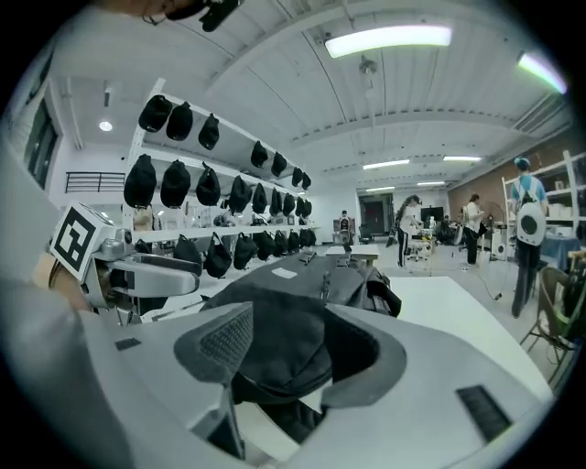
Operator: is the spot at (x=357, y=123) closer than 400 cm to the camera
Options: No | Yes
Robot: Yes
Operator: Need the closer of the spot at (x=210, y=236) and the spot at (x=273, y=136) to the camera.
Options: the spot at (x=273, y=136) | the spot at (x=210, y=236)
Robot: the spot at (x=210, y=236)
Operator: how far is it the spot at (x=210, y=236) to the spot at (x=273, y=136)
Options: 157 cm | 255 cm
Robot: 255 cm
Operator: Judging from the image, how far is the spot at (x=318, y=151) from the spot at (x=357, y=123)?
Options: 347 cm | 128 cm | 77 cm | 210 cm
Robot: 128 cm
Operator: Please compute the straight-line distance between the spot at (x=363, y=124) and the spot at (x=340, y=133).
Options: 22 cm | 32 cm | 46 cm | 66 cm
Robot: 46 cm
Operator: Estimate the distance between the camera and the spot at (x=363, y=124).
Options: 187 cm | 88 cm | 272 cm | 129 cm
Robot: 187 cm
